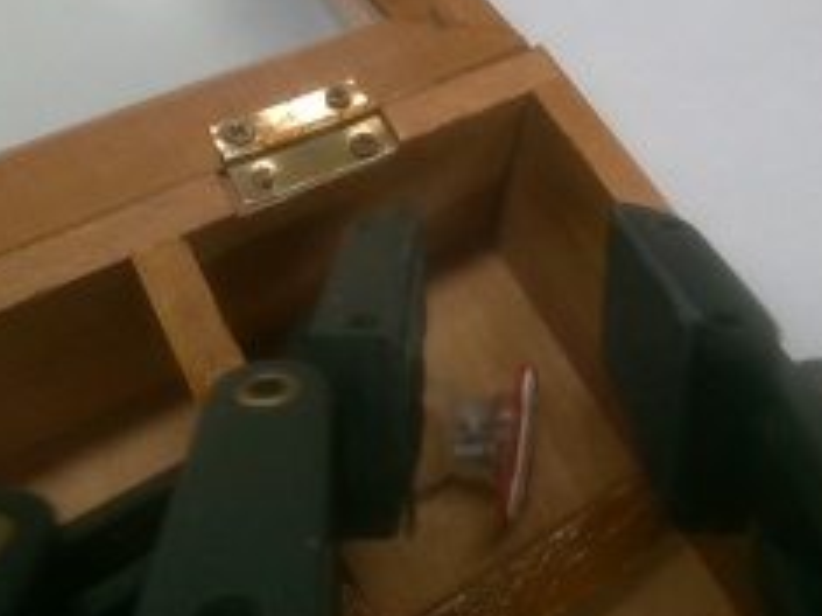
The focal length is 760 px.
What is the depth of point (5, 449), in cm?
10.9
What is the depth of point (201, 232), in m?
0.104
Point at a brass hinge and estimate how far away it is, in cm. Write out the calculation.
Pixel: (299, 141)
Edge pixels: (224, 171), (382, 114)
Size in pixels = sqrt((382 - 224)**2 + (171 - 114)**2) = 168 px
Actual size ~ 2.5 cm
Distance from the camera = focal length * actual size / size in pixels = 760 * 2.5 / 168 = 11.3 cm
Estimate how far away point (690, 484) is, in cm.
7.5
